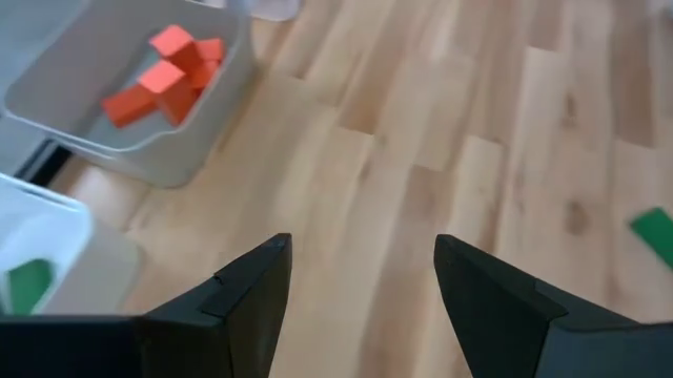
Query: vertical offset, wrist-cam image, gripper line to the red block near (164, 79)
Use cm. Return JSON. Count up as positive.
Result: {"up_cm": 4.7}
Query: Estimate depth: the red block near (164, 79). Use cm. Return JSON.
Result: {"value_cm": 28.9}
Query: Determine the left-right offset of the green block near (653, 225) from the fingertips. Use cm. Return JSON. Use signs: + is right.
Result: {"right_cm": 25.5}
